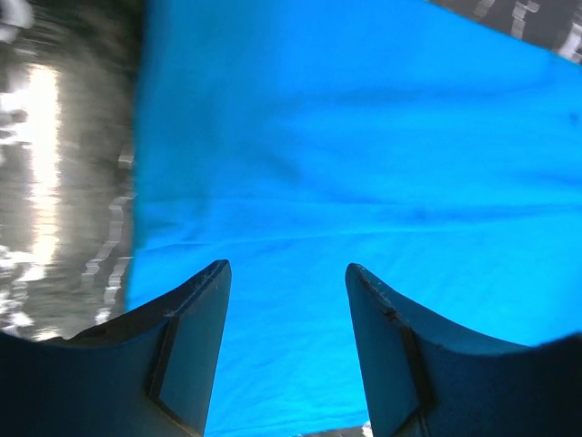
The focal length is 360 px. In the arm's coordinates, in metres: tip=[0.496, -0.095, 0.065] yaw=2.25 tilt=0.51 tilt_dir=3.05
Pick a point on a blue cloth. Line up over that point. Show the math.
Blue cloth: at (393, 137)
Where the gripper would land: (256, 216)
Offset right in the picture ≈ 0.077 m
Offset up in the picture ≈ 0.037 m
Picture right, in the arm's axes = (cos(yaw), sin(yaw)) = (cos(2.25), sin(2.25)) = (-0.628, 0.778)
Picture up, in the arm's axes = (-sin(yaw), cos(yaw)) = (-0.778, -0.628)
Move = offset right · picture right + offset up · picture up = 0.077 · (-0.628, 0.778) + 0.037 · (-0.778, -0.628) = (-0.077, 0.037) m
Target = tip + move = (0.496, -0.095) + (-0.077, 0.037) = (0.419, -0.058) m
Distance to move = √((-0.077)² + 0.037²) = 0.085 m
Already lined up (within 0.02 m)? 0.085 ≥ 0.02, so no
